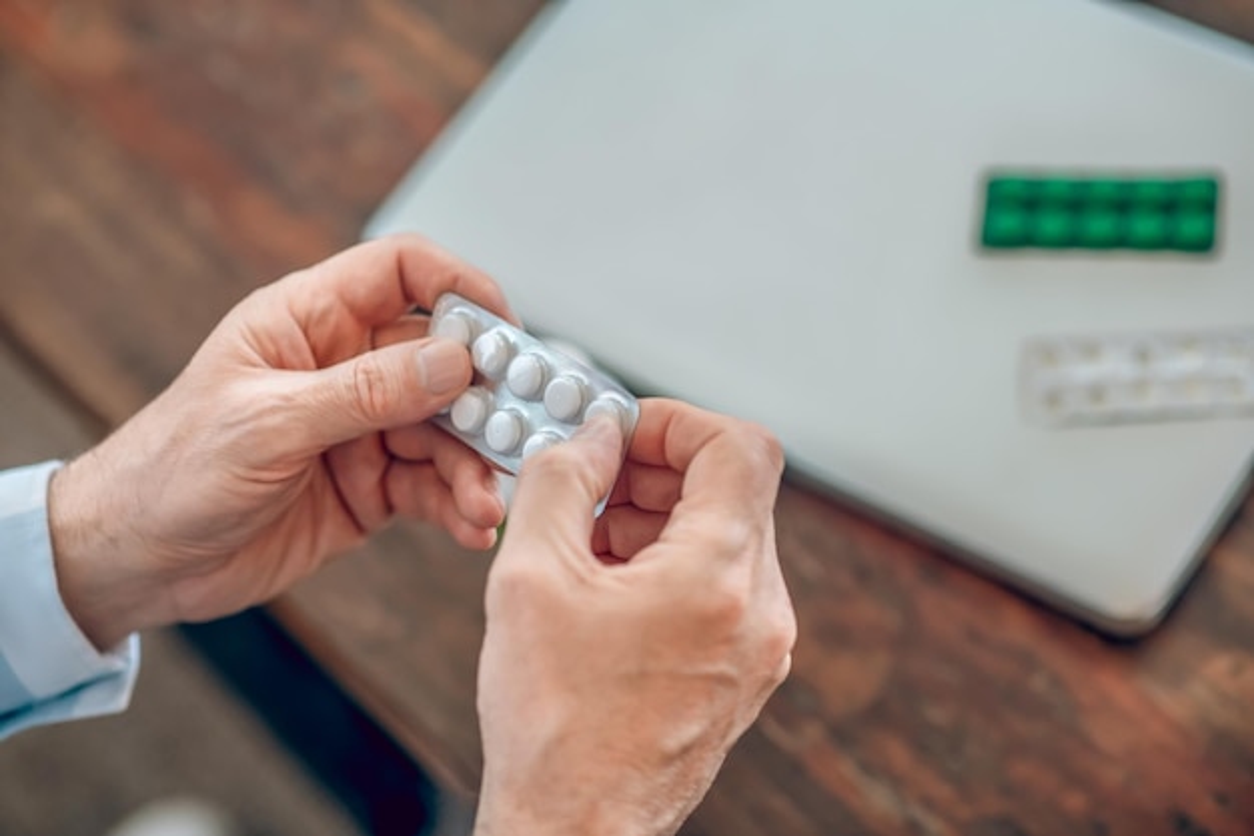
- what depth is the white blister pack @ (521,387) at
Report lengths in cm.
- roughly 66.9 centimetres
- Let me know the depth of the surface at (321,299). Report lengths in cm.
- roughly 73.4 centimetres
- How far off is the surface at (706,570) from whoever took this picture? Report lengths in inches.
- roughly 23.4 inches
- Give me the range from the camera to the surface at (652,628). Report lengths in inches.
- roughly 23.1 inches
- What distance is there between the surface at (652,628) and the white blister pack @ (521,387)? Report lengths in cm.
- roughly 11.5 centimetres
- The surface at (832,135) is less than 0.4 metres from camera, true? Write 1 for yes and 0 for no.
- 0
